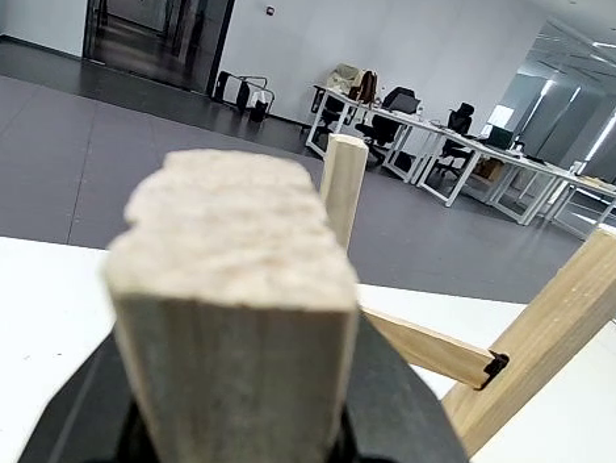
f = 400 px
Question: Point x=11, y=316 vs point x=256, y=172: is the first one nearer the camera? Answer yes or no.
Answer: No

Question: Let me know the depth of point x=192, y=342. Use centimeters. No need to be exact.
Answer: About 5 centimetres

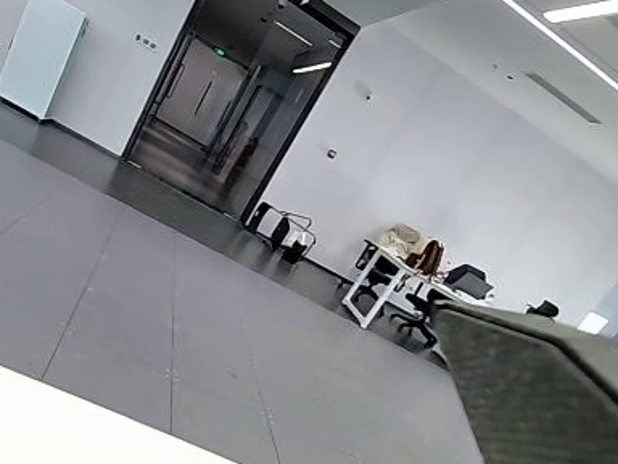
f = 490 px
Question: Point x=578, y=458 vs point x=134, y=448: is the first one nearer the camera? Answer yes or no.
Answer: Yes

Question: Let me know the depth of point x=552, y=368. Use centimeters. No need to be exact.
Answer: About 7 centimetres

